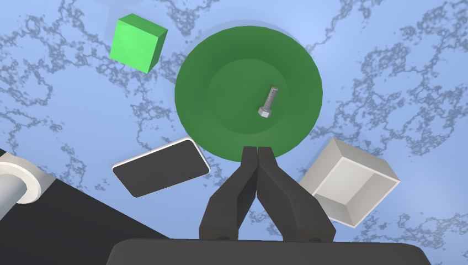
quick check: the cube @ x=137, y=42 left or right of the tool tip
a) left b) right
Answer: a) left
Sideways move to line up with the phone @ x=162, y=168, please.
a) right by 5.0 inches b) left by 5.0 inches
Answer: b) left by 5.0 inches
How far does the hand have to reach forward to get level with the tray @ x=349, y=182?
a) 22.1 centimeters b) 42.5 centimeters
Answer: a) 22.1 centimeters
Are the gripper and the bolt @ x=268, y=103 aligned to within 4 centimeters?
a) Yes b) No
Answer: b) No
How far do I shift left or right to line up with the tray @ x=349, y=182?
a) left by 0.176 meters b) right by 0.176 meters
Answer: b) right by 0.176 meters
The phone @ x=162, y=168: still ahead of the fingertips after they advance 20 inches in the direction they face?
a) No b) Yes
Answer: a) No
